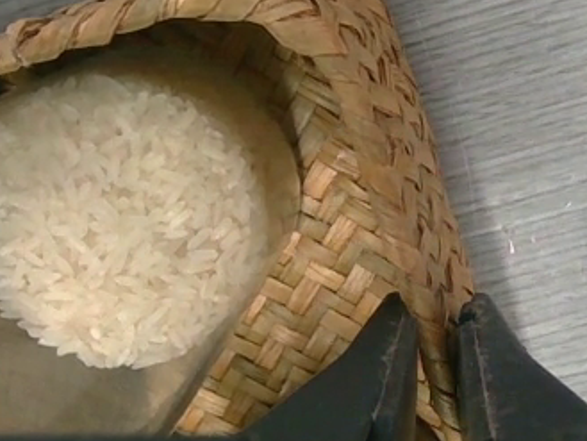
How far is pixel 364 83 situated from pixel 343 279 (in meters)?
0.079

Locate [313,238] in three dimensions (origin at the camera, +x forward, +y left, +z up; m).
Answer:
(0.195, -0.006, -0.004)

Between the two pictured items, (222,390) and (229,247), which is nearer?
(229,247)

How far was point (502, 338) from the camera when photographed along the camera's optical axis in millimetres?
112

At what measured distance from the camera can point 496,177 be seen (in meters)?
0.178

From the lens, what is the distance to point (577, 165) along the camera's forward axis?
0.563 feet

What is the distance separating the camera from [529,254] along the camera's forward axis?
7.24 inches

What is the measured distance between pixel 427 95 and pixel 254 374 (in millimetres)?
89

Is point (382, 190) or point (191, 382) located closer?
point (382, 190)

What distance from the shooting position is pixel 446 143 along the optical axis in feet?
0.584

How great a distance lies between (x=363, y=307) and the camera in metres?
0.196

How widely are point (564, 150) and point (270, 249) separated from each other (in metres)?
0.071

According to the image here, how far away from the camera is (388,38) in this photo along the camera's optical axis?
0.465 feet

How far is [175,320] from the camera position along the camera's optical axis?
0.531ft

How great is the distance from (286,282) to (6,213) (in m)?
0.072

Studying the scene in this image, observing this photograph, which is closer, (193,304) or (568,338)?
(193,304)

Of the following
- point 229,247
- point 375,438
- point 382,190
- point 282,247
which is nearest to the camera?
point 375,438

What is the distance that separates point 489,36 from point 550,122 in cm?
2.4

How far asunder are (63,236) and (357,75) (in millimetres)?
66

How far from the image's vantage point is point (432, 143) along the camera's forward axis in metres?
0.162

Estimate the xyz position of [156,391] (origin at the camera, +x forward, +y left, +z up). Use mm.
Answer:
(166, 27, -35)

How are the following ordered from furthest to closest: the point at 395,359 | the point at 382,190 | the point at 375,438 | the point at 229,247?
the point at 229,247 > the point at 382,190 > the point at 395,359 > the point at 375,438

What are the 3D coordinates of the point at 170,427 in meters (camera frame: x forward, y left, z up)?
(0.172, 0.025, -0.044)
